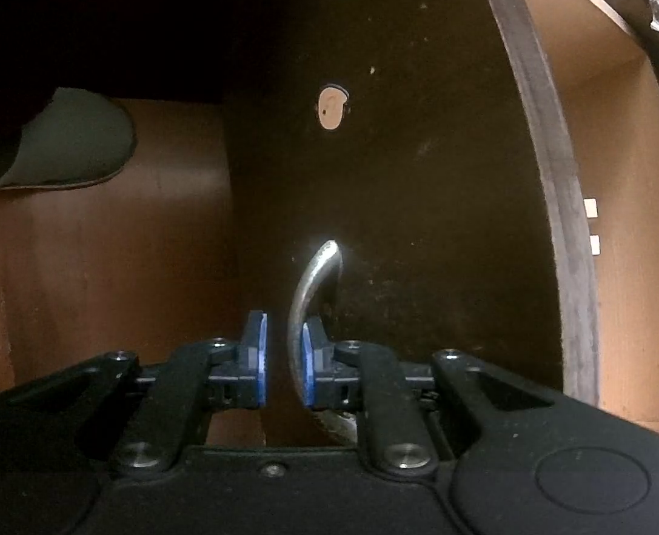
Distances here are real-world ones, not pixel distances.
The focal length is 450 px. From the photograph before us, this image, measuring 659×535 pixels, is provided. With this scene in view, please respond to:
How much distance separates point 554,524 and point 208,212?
1.868 ft

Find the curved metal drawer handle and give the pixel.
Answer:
[308, 282]

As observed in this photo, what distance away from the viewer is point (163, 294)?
1.739 ft

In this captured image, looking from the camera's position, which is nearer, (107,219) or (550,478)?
(550,478)

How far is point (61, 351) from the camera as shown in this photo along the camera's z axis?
446 mm

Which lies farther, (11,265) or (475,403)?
(11,265)

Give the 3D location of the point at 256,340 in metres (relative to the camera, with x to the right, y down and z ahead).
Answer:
(-0.018, 0.019, 0.113)

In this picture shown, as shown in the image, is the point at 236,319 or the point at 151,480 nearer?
the point at 151,480

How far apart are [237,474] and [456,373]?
0.05 metres

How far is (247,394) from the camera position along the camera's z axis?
96 mm

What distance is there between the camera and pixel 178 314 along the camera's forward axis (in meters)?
0.54

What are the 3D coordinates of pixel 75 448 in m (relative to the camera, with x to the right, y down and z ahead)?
(-0.036, 0.028, 0.055)

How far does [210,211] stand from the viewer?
57.4 cm

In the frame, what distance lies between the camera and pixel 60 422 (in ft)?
0.20

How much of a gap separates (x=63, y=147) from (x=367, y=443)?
20.06 inches

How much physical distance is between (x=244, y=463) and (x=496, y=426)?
0.130 ft

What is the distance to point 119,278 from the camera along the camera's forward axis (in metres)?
0.50

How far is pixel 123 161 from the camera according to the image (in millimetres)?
511
